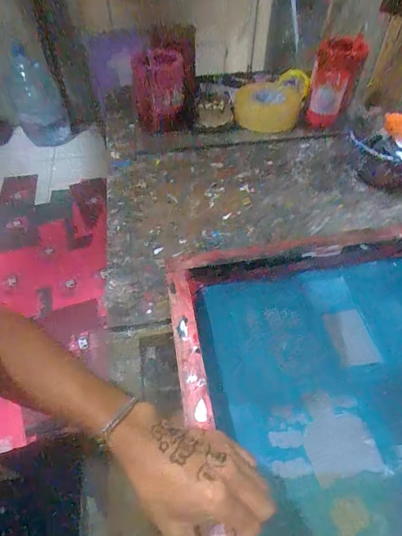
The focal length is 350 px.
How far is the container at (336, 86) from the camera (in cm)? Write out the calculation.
Endpoints: (348, 35), (319, 128)
Real size ~ 22.5 cm
Size in the image = sqrt((348 - 319)**2 + (128 - 35)**2) = 97 px
Depth = focal length * real size / size in the image = 350 * 22.5 / 97 = 81.2 cm
